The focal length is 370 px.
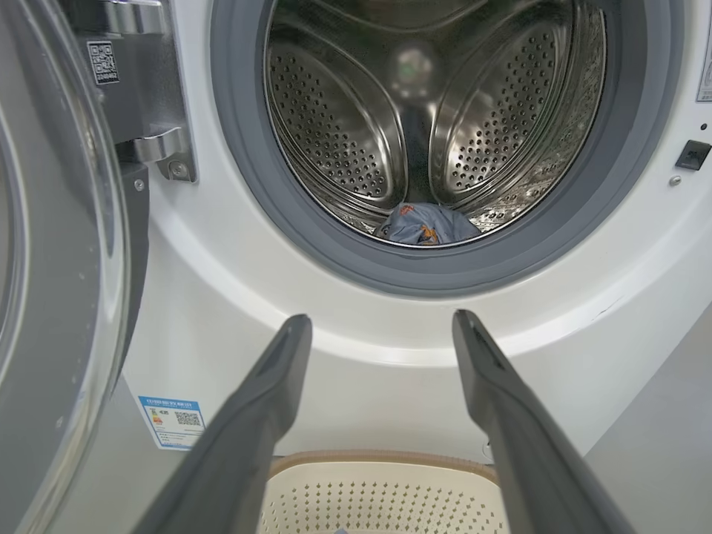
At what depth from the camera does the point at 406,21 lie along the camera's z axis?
47.7cm

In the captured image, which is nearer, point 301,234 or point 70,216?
point 70,216

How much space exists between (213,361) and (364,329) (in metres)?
0.149

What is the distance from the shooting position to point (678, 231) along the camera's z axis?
28.0cm

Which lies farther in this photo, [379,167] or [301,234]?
[379,167]

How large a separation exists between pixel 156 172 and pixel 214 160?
0.144 feet

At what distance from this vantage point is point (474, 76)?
518 mm

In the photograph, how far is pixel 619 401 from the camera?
39.6 cm

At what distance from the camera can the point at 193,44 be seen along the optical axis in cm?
23.0

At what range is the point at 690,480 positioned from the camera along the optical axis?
0.483m

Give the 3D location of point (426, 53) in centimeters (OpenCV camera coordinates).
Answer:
(9.9, -30.3, 49.8)

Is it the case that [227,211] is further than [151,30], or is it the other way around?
[227,211]

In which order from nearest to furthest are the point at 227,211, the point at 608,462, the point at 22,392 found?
the point at 22,392 → the point at 227,211 → the point at 608,462

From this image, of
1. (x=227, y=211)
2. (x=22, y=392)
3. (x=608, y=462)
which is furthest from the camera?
(x=608, y=462)

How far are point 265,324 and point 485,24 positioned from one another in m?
0.479

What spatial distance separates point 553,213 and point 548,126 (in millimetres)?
330

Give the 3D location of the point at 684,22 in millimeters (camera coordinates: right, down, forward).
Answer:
(214, -161, 206)

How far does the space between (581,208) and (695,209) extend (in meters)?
0.095

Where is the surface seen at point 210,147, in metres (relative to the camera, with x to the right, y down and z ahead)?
(-0.104, -0.085, 0.267)

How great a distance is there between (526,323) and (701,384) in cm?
60.1

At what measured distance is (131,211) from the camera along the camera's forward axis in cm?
23.5

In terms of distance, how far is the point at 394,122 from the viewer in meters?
0.562

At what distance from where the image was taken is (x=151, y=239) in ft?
0.968
